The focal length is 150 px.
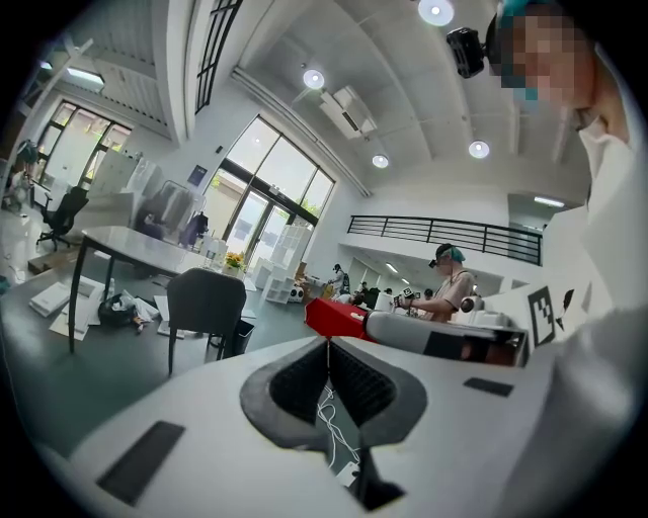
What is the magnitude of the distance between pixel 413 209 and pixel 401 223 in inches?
22.98

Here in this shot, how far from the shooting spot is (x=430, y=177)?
13.936 feet

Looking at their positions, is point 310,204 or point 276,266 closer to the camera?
point 276,266

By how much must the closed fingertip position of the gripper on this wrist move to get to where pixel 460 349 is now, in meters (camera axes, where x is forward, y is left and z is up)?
(-0.034, -0.082, -0.008)

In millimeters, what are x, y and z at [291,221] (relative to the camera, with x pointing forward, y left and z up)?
(4819, 1185, 1247)

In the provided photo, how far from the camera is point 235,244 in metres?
3.839

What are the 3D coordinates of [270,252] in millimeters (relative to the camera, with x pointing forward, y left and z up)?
(4567, 1753, 215)

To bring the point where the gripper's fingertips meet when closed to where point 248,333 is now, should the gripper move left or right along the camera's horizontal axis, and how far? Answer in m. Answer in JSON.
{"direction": "left", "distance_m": 0.686}

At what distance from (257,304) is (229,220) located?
245.9 centimetres

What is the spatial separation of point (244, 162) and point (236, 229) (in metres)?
1.868

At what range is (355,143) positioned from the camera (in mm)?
4703

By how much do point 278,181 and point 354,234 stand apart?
3182 millimetres

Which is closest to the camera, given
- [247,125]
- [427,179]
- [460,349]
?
[460,349]

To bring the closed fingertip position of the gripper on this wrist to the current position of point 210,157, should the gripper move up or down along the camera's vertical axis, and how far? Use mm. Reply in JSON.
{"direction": "up", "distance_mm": 2488}

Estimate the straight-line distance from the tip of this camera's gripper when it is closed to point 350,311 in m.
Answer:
1.552

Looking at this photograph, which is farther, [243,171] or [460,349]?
[243,171]

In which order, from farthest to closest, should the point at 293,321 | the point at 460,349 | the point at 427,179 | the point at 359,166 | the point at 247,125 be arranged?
the point at 359,166 → the point at 427,179 → the point at 247,125 → the point at 293,321 → the point at 460,349

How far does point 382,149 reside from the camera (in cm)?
450.6

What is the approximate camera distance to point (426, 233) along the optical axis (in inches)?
155.39

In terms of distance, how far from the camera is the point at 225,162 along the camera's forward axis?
3.142 meters

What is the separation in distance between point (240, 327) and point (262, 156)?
4528 millimetres

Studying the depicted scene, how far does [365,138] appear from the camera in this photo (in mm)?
4256

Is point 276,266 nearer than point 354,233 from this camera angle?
Yes

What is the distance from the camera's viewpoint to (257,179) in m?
3.816

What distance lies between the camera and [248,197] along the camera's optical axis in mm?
3834

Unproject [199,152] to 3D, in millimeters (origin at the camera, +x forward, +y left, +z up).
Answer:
(2512, 2975, 2506)

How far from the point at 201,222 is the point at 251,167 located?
6.748ft
